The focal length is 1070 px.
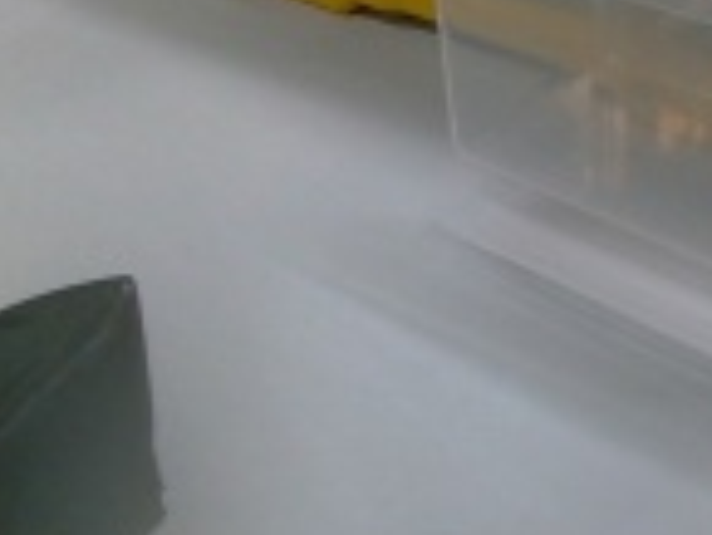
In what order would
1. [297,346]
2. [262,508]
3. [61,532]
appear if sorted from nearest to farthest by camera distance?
[61,532] < [262,508] < [297,346]

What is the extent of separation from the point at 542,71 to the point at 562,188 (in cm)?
3.1

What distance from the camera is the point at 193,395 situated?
0.26 m

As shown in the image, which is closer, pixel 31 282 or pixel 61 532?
pixel 61 532

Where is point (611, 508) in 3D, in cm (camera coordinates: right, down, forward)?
(5.2, 4.9, 21.3)

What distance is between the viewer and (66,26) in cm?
43.9

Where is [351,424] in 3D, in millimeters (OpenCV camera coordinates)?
(0, 35, 243)

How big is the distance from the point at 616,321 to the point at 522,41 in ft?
0.24

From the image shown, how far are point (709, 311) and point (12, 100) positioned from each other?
252 millimetres

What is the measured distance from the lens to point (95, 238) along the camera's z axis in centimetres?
31.6

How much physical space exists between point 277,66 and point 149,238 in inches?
4.19

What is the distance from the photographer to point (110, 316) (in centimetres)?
8.7

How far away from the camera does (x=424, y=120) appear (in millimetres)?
351

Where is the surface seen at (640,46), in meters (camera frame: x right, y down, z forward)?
(0.060, -0.047, 0.217)

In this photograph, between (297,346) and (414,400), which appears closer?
(414,400)

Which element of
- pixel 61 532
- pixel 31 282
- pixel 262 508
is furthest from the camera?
pixel 31 282

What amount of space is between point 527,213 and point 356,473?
10.4cm

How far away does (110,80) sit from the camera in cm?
39.6

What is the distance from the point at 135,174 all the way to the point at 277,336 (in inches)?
3.77

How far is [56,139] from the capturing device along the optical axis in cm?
36.4

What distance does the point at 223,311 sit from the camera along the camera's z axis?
0.28 meters

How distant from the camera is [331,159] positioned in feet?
1.10

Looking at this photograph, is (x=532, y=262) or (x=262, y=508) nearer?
(x=262, y=508)
